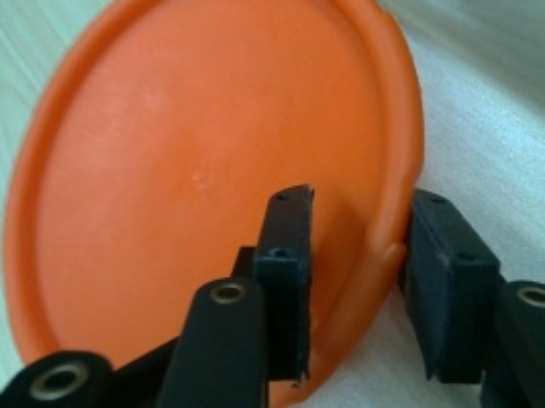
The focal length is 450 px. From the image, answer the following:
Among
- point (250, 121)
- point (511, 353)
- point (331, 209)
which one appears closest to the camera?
point (511, 353)

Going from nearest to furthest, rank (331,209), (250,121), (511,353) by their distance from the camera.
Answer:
(511,353), (331,209), (250,121)

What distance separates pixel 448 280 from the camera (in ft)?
0.222

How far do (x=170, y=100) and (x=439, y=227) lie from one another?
0.363 ft

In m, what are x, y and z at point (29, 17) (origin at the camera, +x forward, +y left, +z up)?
(0.227, 0.120, 0.093)

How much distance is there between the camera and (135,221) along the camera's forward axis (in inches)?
5.74

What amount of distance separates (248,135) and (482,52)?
0.075 meters

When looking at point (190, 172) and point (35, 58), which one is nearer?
point (190, 172)

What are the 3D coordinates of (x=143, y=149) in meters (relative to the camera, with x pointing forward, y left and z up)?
(0.157, 0.044, 0.019)

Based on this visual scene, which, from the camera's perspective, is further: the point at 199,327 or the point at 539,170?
the point at 539,170

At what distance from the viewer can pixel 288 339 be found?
2.92 inches

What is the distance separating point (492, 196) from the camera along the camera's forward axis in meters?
0.114

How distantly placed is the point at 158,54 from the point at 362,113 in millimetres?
92

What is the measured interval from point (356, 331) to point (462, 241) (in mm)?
29

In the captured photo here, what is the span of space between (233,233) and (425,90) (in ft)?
0.234

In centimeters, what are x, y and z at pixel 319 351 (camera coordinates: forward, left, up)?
(8.9, -1.0, -3.0)

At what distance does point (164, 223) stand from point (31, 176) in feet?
0.216

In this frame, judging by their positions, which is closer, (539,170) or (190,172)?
(539,170)

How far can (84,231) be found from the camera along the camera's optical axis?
0.155m

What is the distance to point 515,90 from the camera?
119mm

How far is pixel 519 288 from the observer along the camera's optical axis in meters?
0.065

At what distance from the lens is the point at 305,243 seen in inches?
3.02

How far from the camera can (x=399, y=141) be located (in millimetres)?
90
